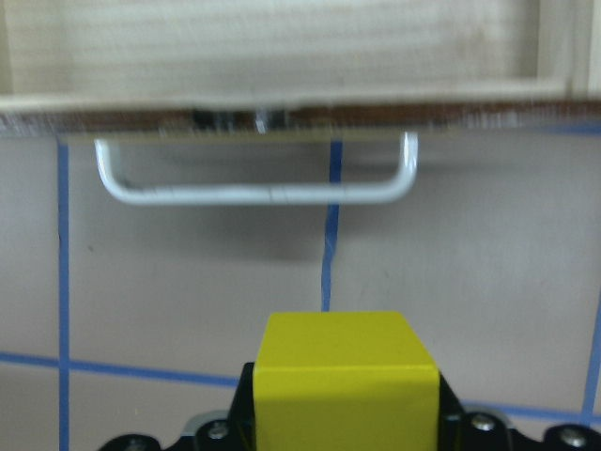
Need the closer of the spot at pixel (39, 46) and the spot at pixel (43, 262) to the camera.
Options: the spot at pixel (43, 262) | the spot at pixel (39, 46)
the spot at pixel (39, 46)
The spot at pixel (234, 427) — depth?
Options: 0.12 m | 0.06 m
0.12 m
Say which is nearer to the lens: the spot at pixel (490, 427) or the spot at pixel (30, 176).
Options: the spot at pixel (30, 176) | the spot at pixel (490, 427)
the spot at pixel (490, 427)
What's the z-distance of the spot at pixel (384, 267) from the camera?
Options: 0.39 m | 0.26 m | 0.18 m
0.39 m
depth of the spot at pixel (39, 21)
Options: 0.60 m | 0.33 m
0.33 m
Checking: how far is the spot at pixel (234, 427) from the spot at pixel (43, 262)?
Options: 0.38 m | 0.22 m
0.38 m
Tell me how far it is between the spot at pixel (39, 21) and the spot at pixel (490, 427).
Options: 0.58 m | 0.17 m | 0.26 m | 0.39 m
0.39 m
